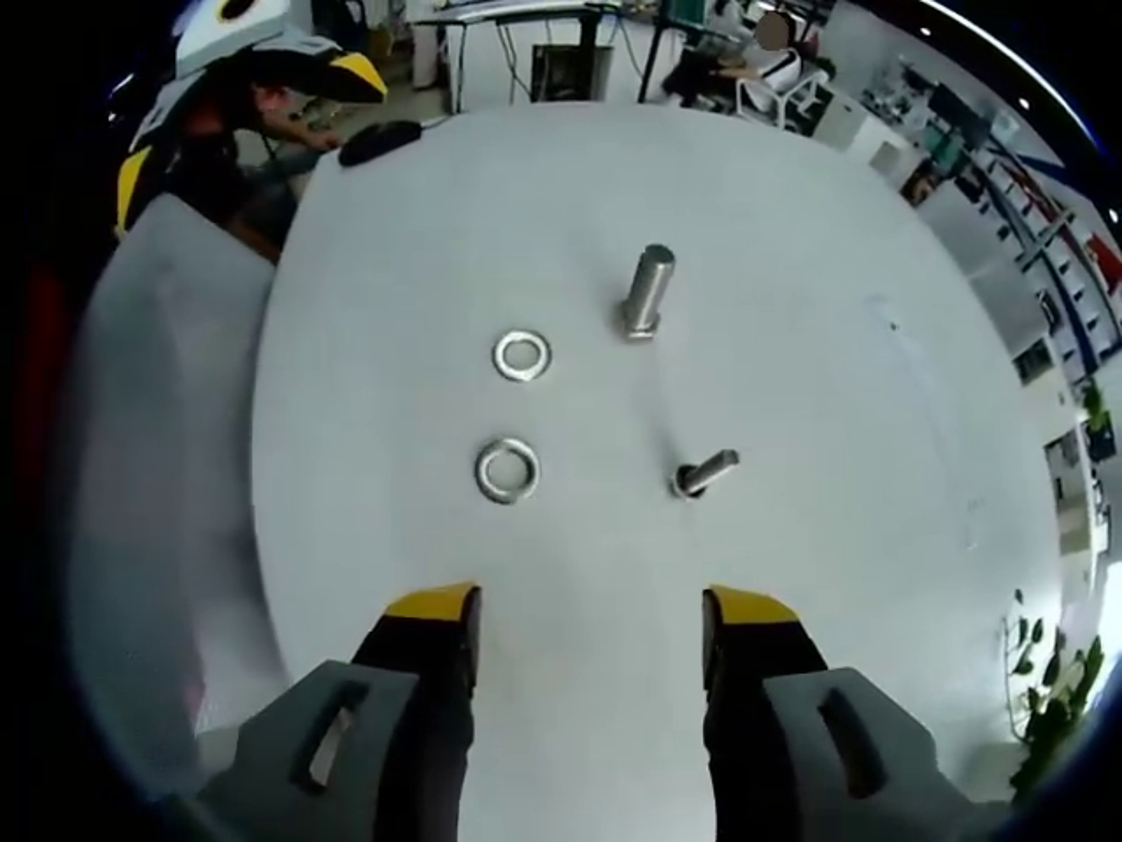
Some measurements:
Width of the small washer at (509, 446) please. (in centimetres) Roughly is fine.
3cm
